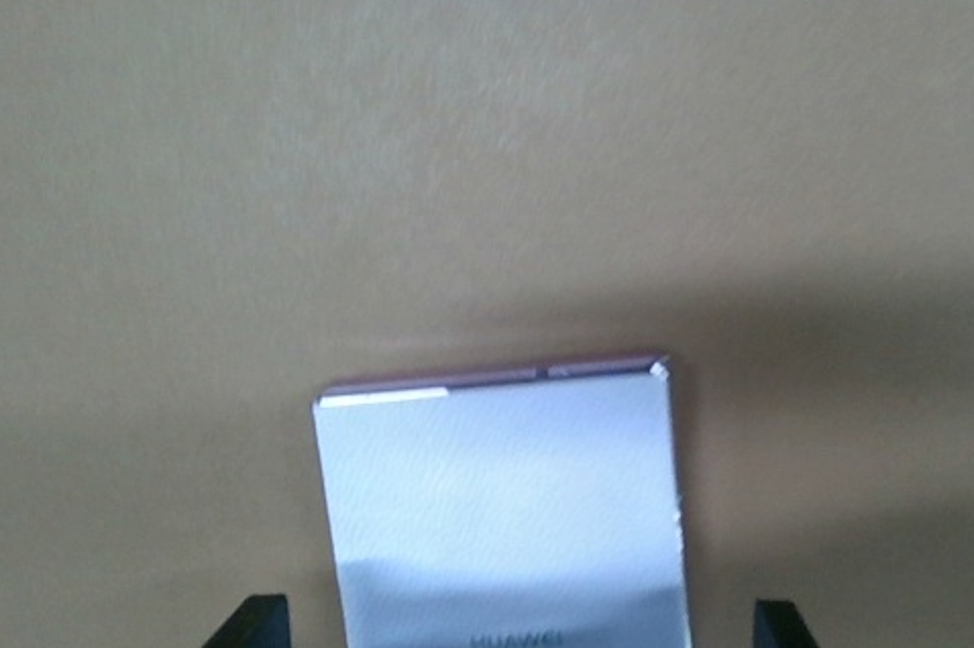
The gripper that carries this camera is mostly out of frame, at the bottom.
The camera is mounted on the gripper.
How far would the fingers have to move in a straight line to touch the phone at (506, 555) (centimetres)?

The gap is 1.4 cm.

